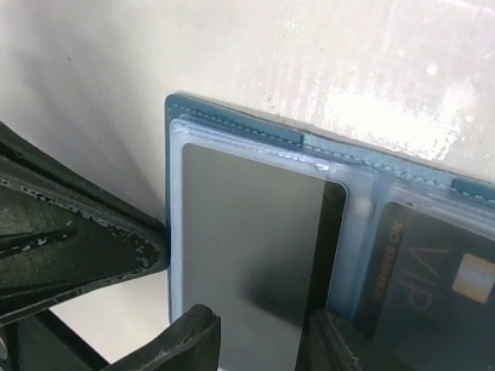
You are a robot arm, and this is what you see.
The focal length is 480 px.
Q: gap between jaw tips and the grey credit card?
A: I estimate 20 mm.
